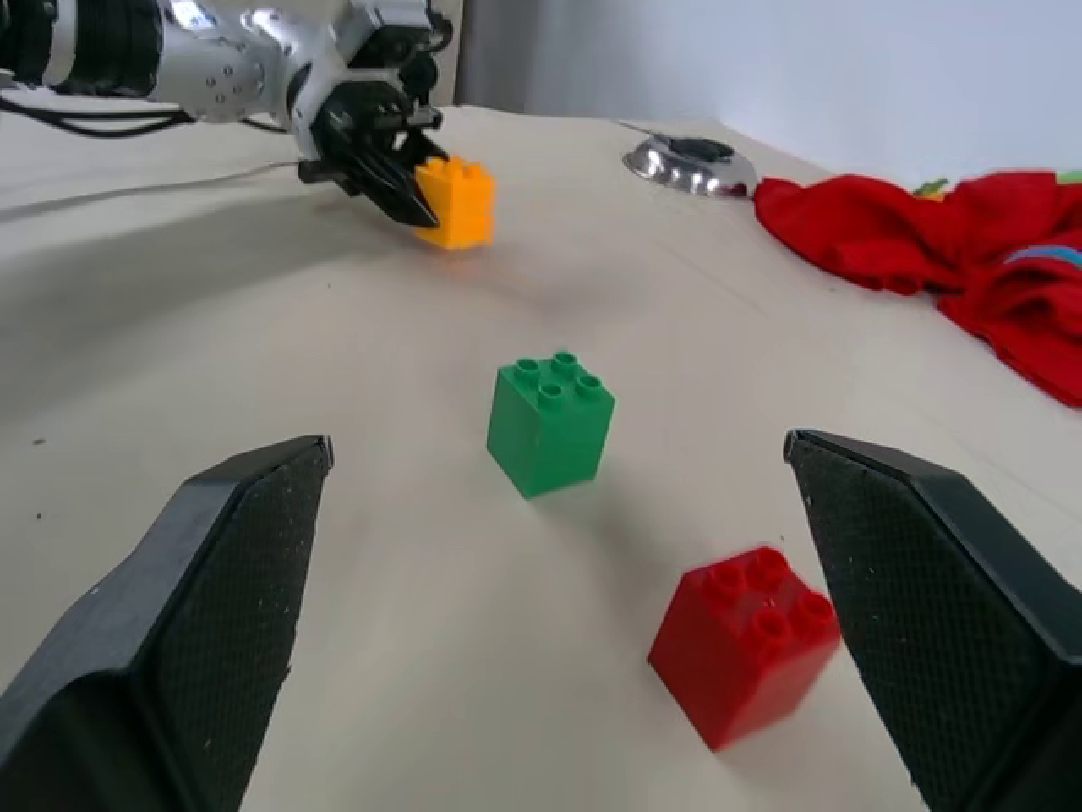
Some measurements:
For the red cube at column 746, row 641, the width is 4.8 centimetres.
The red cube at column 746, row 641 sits 15.8 centimetres from the camera.
